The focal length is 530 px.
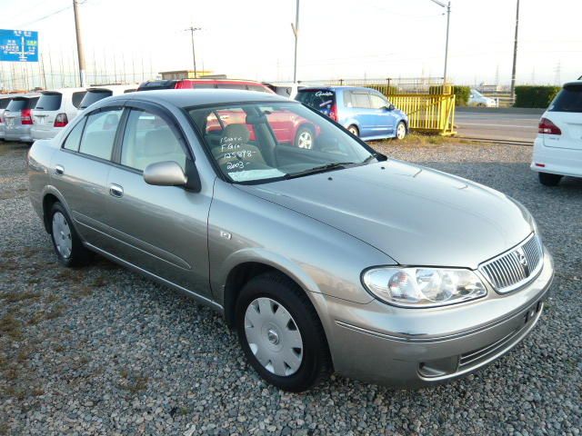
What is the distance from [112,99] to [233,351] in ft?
7.76

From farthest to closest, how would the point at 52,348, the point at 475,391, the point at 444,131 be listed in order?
the point at 444,131 → the point at 52,348 → the point at 475,391

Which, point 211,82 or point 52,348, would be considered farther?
point 211,82

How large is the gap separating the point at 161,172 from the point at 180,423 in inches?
56.8

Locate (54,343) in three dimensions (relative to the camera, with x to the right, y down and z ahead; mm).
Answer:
(-1602, 852, 3602)

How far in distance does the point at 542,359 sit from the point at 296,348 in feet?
5.29

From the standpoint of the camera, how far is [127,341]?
3.61 metres

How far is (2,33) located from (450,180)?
123ft

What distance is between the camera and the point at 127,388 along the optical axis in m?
3.08

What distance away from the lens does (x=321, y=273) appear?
2598 mm

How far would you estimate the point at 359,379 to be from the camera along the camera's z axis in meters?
2.64

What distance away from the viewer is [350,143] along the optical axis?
4297 mm

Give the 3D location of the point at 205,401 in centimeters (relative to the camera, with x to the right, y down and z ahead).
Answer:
(-47, 101, 295)

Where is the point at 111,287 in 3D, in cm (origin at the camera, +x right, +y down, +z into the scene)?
(-153, 59, 455)

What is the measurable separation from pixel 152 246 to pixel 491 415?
235 cm

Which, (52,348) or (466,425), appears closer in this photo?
(466,425)

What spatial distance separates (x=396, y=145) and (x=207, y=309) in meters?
11.8

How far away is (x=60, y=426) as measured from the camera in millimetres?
2750

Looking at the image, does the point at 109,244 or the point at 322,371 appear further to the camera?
the point at 109,244

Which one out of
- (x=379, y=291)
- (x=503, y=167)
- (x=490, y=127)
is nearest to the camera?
(x=379, y=291)

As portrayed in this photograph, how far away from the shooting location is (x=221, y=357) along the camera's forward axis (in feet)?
11.1

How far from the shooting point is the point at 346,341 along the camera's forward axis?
8.42ft

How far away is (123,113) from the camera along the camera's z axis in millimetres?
4148
